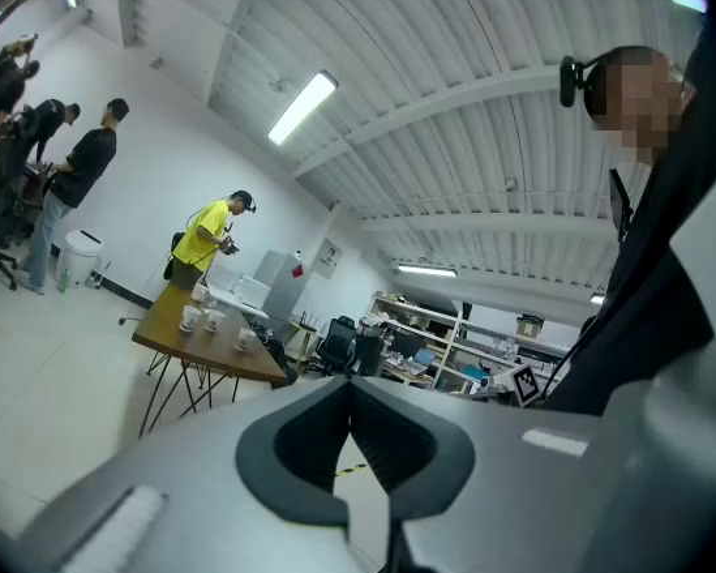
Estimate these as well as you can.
farther from lens, pixel (305, 338) or pixel (290, 107) = pixel (305, 338)
cups pixel = (214, 323)
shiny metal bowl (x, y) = Not in the image
